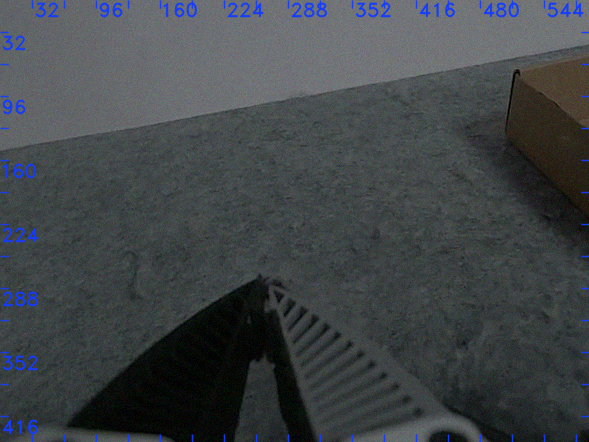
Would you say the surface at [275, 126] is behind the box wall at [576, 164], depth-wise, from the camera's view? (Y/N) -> Y
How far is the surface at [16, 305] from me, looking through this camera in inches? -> Approximately 11.7 inches
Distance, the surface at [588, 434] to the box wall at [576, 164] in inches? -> Approximately 5.9 inches
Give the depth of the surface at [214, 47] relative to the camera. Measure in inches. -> Approximately 16.5 inches
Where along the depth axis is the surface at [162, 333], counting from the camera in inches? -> Approximately 10.3 inches
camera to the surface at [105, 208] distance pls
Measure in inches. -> Approximately 14.2 inches
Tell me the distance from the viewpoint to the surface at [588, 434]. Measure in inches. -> Approximately 7.5 inches
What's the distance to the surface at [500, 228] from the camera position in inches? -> Approximately 11.2 inches
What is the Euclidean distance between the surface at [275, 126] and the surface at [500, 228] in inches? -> Approximately 8.2 inches
